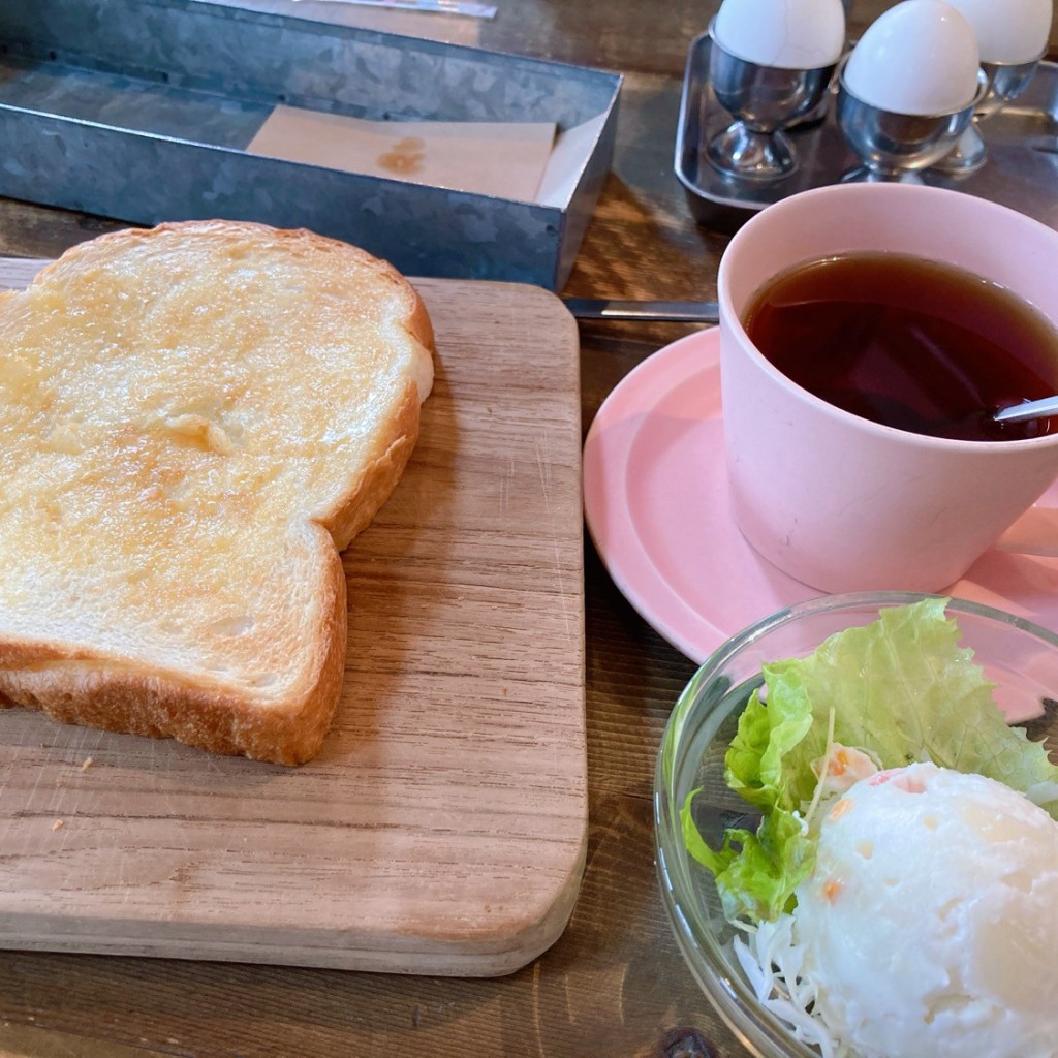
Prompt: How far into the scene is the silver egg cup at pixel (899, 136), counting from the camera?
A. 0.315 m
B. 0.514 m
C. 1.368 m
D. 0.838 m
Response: B. 0.514 m

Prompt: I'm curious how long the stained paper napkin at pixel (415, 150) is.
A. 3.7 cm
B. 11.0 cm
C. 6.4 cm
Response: B. 11.0 cm

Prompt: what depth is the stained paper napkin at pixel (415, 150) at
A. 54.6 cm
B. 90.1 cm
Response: A. 54.6 cm

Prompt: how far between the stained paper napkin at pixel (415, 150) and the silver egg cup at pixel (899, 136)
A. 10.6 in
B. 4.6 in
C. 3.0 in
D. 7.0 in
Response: D. 7.0 in

